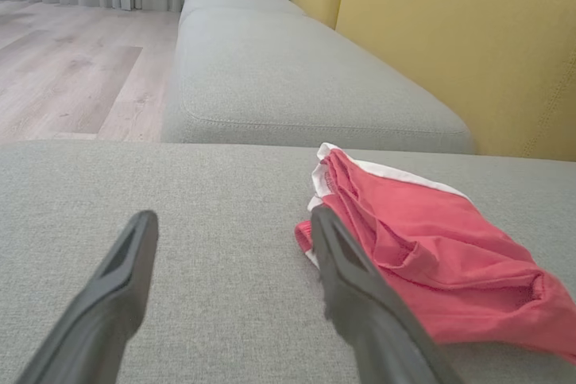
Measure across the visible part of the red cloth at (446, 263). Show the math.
Actual span ≈ 18.9 cm
Endpoints: (324, 147), (539, 350)
Span in the image = sqrt((539 - 324)^2 + (350 - 147)^2) = 296 px
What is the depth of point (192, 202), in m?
0.35
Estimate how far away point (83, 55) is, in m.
2.07
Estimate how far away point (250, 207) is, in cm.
34.4
